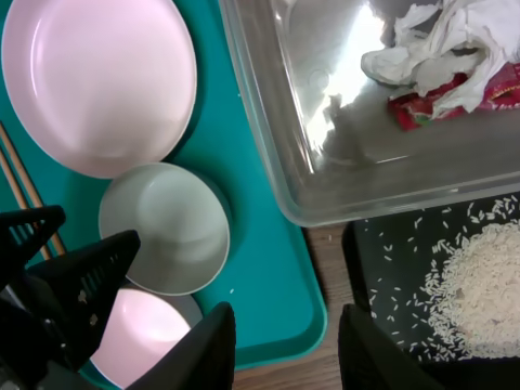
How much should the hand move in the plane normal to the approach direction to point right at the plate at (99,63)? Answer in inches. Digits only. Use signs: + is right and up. -7, 2
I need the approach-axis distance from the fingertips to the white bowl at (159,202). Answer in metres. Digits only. 0.23
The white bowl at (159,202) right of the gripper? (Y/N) N
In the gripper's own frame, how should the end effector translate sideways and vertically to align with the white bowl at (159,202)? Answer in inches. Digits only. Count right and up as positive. -5, -3
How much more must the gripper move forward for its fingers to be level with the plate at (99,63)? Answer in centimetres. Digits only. 26
